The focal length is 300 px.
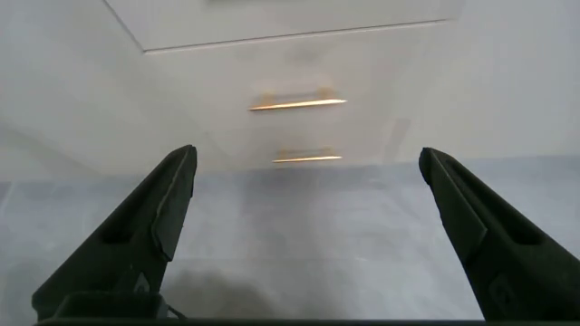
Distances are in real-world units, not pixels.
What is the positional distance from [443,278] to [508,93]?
0.521 metres

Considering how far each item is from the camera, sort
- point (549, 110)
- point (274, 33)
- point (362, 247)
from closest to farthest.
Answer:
point (274, 33)
point (549, 110)
point (362, 247)

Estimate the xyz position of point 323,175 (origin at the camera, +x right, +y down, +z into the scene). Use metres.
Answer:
(0.106, 0.038, 0.924)

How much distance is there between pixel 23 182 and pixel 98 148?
444 mm

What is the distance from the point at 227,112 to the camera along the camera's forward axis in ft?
1.826

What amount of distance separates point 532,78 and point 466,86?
102mm

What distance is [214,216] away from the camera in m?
0.938

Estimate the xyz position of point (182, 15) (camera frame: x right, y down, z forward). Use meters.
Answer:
(-0.130, -0.180, 0.360)

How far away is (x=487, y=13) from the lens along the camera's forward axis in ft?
1.198

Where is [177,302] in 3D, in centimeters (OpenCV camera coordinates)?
(-33.0, 41.1, 87.1)

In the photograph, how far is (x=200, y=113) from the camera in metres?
0.557

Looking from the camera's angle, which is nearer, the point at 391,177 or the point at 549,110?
the point at 549,110

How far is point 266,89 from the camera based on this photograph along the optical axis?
49.2 cm

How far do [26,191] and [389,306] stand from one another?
50.31 inches

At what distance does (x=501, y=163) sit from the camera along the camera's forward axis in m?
0.832

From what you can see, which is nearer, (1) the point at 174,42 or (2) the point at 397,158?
(1) the point at 174,42

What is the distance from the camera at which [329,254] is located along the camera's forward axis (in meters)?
0.862

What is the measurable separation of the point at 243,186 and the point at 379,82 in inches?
23.30

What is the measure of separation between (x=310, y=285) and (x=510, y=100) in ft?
2.149

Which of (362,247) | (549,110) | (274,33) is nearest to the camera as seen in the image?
(274,33)

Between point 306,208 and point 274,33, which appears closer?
point 274,33

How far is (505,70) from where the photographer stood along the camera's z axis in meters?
0.462

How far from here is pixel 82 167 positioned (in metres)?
0.810
